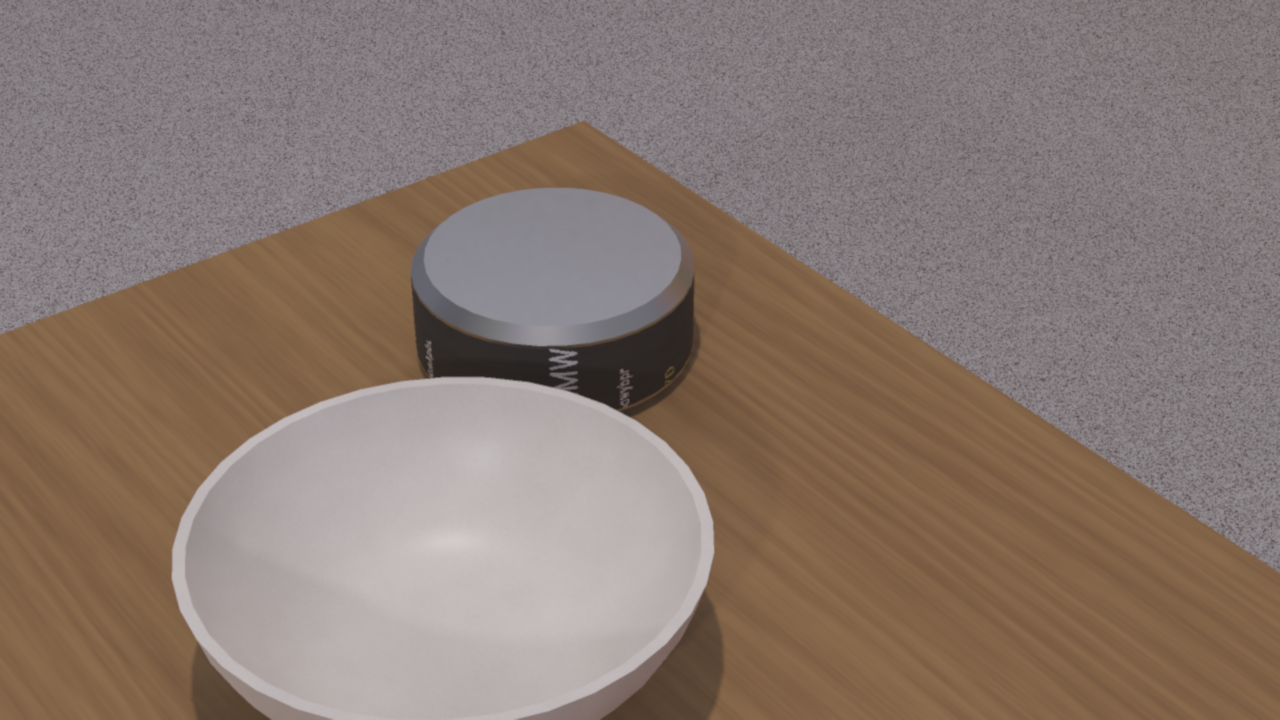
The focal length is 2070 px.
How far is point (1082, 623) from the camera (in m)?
0.54
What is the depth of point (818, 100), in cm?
206.3
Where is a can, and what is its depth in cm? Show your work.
Location: (556, 295)
Edge pixels: (412, 267), (693, 316)
Span in the image = sqrt((693 - 412)**2 + (316 - 267)**2) = 285 px
Actual span ~ 8.5 cm
Distance from the camera = focal length * actual span / span in the image = 2070 * 8.5 / 285 = 61.7 cm
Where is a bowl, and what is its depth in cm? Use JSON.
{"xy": [444, 556], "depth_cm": 55.4}
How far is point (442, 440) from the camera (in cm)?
55.9
